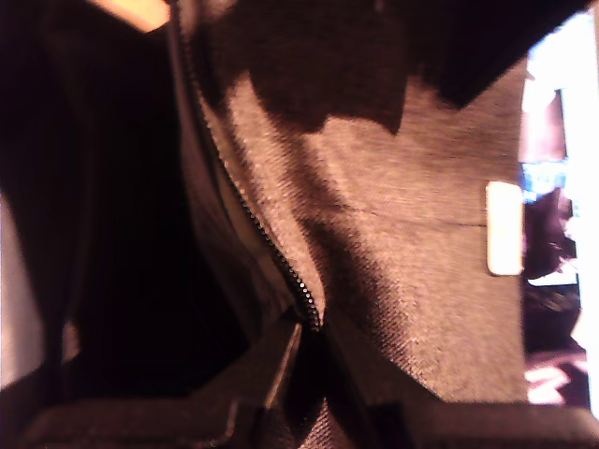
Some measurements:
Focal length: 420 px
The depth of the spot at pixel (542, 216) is fifty-two centimetres.
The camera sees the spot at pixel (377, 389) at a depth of eight centimetres.
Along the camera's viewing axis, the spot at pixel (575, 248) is fifty-one centimetres out.
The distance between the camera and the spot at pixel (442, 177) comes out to twenty centimetres.
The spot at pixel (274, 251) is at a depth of eleven centimetres.
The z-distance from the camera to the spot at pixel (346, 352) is ten centimetres.
